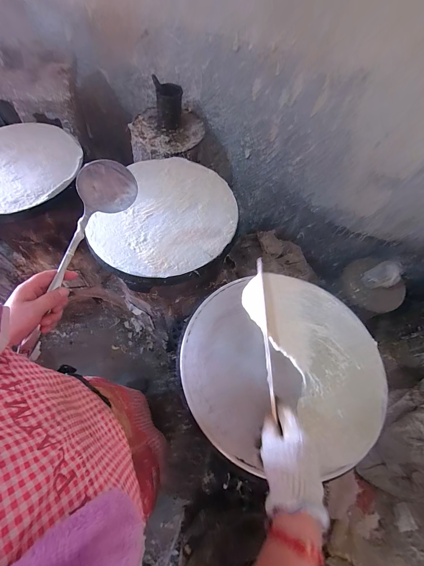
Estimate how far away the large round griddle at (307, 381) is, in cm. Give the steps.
Opposite edges: (180, 377), (386, 377)
Physical size ~ 39.5 cm
Apparent size = 386 - 180 = 206 px
Focal length ~ 260 px
Distance from the camera = focal length * physical size / apparent size = 260 * 39.5 / 206 = 49.9 cm
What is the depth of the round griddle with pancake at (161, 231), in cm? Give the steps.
Opposite edges: (206, 166), (123, 279)
Physical size ~ 35.8 cm
Apparent size = sqrt((206 - 123)**2 + (279 - 166)**2) = 140 px
Distance from the camera = focal length * physical size / apparent size = 260 * 35.8 / 140 = 66.5 cm
